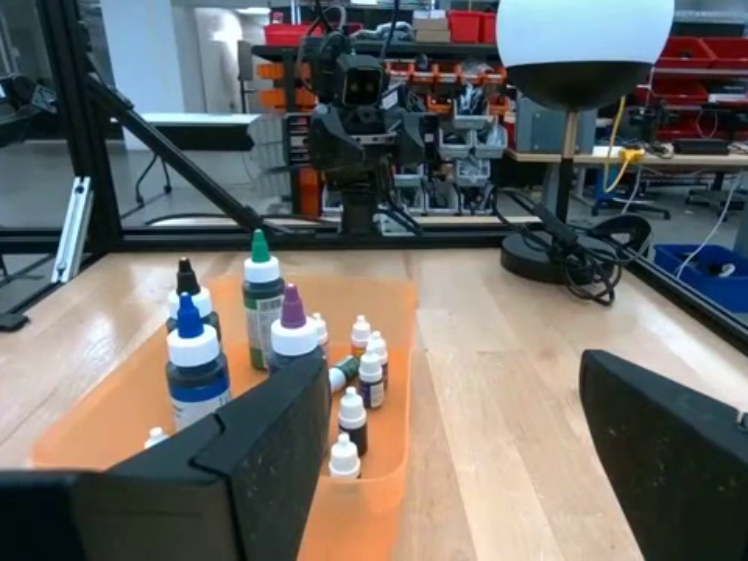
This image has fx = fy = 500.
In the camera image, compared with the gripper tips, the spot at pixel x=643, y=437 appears lower.
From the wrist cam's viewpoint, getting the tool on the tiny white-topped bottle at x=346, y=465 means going down.
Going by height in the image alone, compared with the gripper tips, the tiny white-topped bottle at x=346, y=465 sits lower.
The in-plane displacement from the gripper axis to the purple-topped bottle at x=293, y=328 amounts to 8.1 centimeters left and 7.6 centimeters down.
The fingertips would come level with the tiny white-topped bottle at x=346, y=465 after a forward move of 12.9 centimeters.
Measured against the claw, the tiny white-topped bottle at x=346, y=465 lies left.
